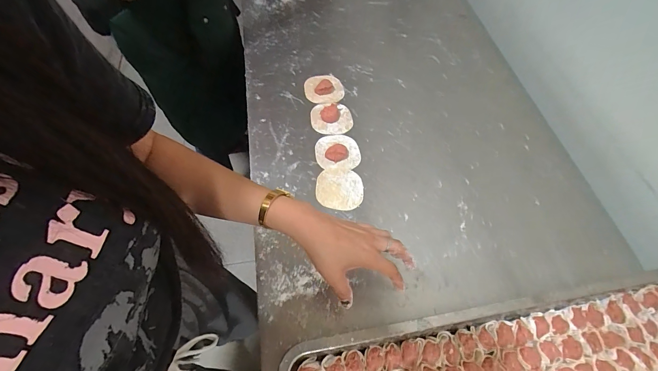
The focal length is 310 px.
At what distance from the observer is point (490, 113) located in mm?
618

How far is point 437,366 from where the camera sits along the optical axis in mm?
397

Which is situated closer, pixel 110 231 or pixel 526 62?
pixel 110 231

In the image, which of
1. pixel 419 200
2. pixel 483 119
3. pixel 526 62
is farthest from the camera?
pixel 526 62

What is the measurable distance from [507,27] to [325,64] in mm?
514

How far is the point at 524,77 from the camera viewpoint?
956mm

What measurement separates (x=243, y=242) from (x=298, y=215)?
98.4 centimetres

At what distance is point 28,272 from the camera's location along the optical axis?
0.476 ft

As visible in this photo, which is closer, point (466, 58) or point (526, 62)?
point (466, 58)

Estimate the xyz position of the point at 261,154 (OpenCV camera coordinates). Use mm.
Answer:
(-129, -59, 587)

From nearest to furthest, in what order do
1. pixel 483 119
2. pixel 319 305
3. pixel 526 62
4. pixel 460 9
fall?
pixel 319 305
pixel 483 119
pixel 460 9
pixel 526 62

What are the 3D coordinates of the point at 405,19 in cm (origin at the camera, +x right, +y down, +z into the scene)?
(19.2, -41.4, 77.4)

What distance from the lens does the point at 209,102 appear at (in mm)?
800

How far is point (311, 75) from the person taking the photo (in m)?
0.695

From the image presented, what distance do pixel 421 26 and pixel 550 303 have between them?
0.630 meters

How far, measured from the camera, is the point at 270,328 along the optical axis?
0.440 metres

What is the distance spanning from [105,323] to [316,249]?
0.199m

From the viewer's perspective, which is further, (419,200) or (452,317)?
(419,200)

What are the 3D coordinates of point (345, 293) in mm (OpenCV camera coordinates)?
(19, 127, 367)

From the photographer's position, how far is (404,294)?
0.461m

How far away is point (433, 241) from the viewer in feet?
1.651

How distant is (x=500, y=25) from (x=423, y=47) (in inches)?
11.48

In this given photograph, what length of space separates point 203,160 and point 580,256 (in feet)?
1.819
